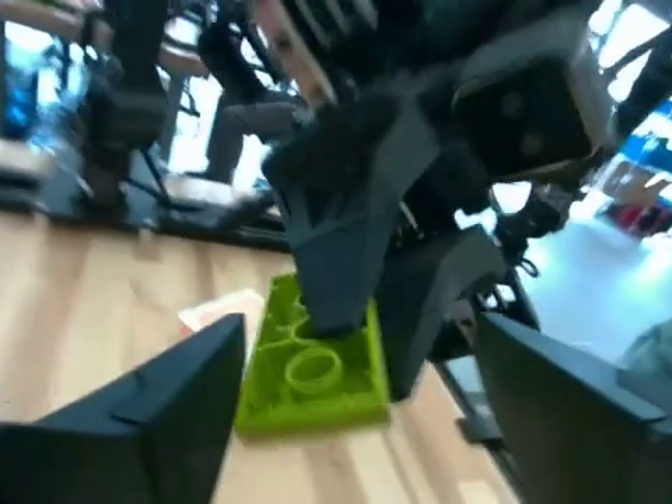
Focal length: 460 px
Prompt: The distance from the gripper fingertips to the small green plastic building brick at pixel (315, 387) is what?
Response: 19 millimeters.

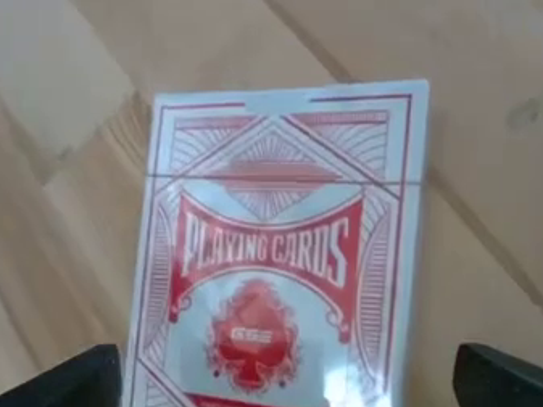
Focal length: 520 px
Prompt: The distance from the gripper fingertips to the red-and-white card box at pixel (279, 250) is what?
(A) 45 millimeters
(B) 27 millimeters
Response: (B) 27 millimeters

